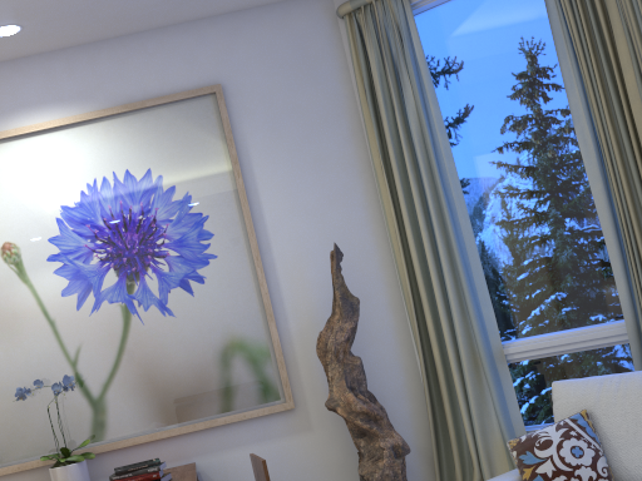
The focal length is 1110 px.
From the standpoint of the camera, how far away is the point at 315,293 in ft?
16.1

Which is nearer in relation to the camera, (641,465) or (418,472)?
(641,465)

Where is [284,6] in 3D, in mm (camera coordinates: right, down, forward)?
(-168, -1036, 5004)

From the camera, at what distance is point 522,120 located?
15.2ft

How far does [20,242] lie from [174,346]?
2.66 feet

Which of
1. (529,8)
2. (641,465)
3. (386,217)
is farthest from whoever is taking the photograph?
(386,217)

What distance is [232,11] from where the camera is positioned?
4.96 metres

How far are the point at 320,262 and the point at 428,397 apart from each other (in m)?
0.75

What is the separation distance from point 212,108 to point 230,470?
159 centimetres

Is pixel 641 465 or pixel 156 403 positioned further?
pixel 156 403

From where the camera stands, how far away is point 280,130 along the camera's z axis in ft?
16.2

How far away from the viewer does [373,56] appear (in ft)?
15.9

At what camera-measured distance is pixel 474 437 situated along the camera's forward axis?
15.4 ft

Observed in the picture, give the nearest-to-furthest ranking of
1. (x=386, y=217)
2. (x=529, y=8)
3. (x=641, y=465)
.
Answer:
1. (x=641, y=465)
2. (x=529, y=8)
3. (x=386, y=217)

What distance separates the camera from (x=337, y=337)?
183 inches

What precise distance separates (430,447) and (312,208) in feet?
3.85

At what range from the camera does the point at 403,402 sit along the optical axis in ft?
16.1

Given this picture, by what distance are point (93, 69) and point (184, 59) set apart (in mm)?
406

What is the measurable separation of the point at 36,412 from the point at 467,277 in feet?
6.30

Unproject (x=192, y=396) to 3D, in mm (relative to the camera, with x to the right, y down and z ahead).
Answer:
(-558, 679, 4779)

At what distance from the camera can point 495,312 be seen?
188 inches

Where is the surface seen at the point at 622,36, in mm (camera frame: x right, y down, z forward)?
(1091, -738, 4213)

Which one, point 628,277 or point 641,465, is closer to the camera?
point 641,465
